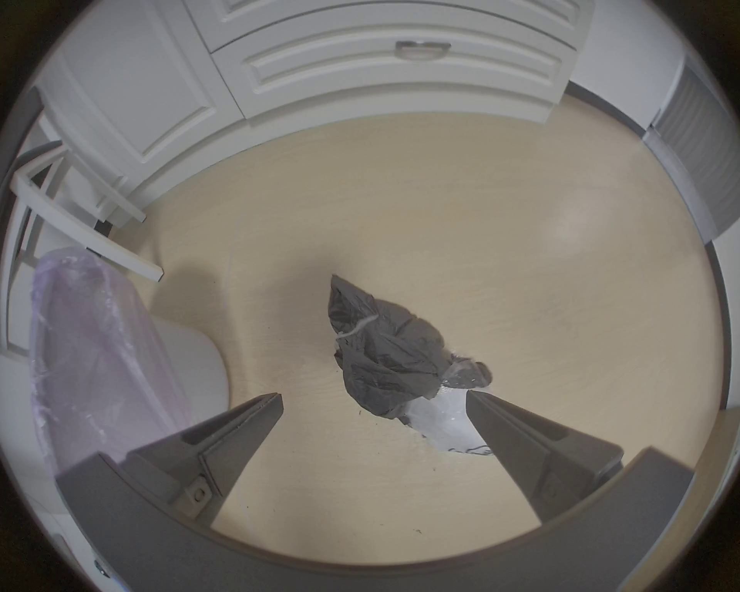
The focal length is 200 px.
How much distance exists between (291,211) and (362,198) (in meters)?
0.121

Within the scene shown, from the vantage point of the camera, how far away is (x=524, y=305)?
0.222 m

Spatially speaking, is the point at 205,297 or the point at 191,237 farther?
the point at 191,237

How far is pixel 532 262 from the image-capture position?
238mm

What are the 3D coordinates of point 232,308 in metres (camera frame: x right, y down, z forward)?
(-0.208, 0.019, 0.269)

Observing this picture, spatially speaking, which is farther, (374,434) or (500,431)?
(374,434)

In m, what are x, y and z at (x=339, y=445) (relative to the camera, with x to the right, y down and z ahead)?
(-0.035, 0.175, 0.199)

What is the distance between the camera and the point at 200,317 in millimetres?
272

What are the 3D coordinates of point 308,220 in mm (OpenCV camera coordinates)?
(-96, -120, 297)

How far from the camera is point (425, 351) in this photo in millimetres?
142

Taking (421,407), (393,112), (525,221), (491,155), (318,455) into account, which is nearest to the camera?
(421,407)

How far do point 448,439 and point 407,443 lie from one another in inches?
2.88

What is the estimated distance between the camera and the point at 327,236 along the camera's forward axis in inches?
11.14

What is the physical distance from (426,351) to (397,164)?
1.069ft

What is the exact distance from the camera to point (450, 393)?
145 millimetres

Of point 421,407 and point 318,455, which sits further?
point 318,455

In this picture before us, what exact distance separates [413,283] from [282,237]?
0.213 m

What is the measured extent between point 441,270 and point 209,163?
2.177ft

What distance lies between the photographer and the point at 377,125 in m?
0.365

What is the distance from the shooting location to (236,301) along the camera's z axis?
0.272m

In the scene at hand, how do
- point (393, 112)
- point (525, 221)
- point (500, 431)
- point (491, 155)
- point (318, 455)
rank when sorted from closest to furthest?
point (500, 431), point (318, 455), point (525, 221), point (491, 155), point (393, 112)

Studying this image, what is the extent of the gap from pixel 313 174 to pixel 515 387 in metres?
0.459

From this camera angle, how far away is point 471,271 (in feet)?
0.801
